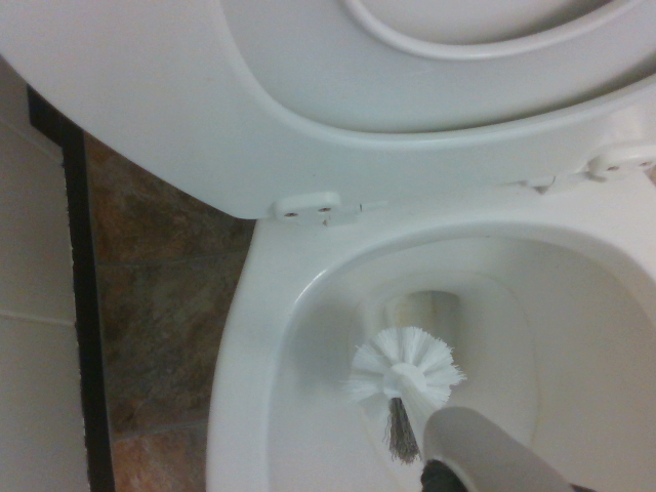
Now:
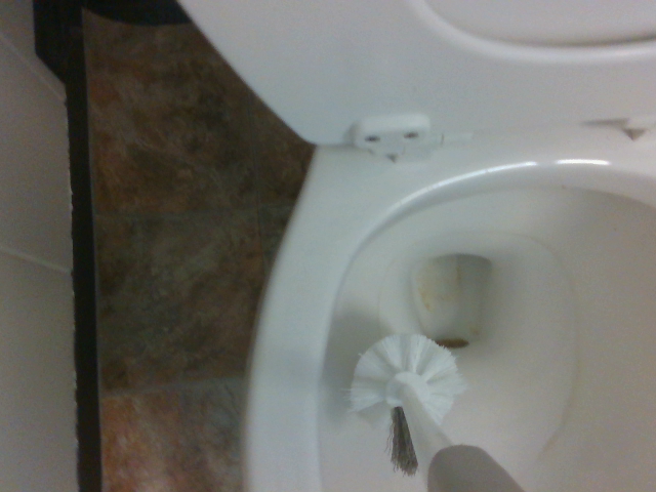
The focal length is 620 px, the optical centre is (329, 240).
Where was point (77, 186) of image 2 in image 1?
[80, 239]
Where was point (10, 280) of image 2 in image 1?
[16, 336]
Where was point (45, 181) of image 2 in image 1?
[48, 239]
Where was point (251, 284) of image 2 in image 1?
hidden
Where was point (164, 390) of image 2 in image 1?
[170, 428]
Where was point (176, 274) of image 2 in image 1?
[176, 317]
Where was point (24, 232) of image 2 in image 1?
[28, 289]
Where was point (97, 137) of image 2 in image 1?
[97, 193]
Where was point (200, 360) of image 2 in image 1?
[202, 398]
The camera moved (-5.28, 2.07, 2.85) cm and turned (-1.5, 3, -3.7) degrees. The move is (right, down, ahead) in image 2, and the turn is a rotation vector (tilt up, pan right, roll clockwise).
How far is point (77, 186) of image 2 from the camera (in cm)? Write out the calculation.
Match in image 1: (80, 239)
Lens distortion: small
Corrected for the turn = (80, 239) rotated by (1.5, -3, 3.7) degrees = (42, 205)
Parallax in x = 42 - 77 = -35 px
Pixels from centre = 42 - 329 = -287 px
Depth = (focal length · move right - pixels from centre · move ahead) / parallax = (620 · (-5.28) - (-287) · 2.85) / (-35) = (-3273.6 - (-817.95)) / (-35) = -2455.65 / (-35) = 70.2 cm
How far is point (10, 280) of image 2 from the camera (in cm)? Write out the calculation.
Match in image 1: (16, 336)
Lens distortion: small
Corrected for the turn = (16, 336) rotated by (1.5, -3, 3.7) degrees = (-30, 300)
Parallax in x = -30 - 10 = -40 px
Pixels from centre = -30 - 329 = -359 px
Depth = (focal length · move right - pixels from centre · move ahead) / parallax = (620 · (-5.28) - (-359) · 2.85) / (-40) = (-3273.6 - (-1023.15)) / (-40) = -2250.45 / (-40) = 56.3 cm
